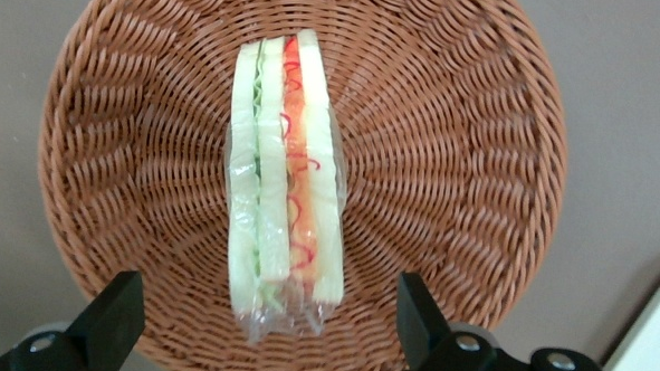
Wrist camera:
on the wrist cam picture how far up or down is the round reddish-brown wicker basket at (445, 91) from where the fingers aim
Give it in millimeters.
65 mm up in the tool frame.
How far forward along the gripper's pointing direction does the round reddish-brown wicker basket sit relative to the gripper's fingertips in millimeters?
About 123 mm along the axis.
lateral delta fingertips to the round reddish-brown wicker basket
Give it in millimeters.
I'd say 101 mm right.
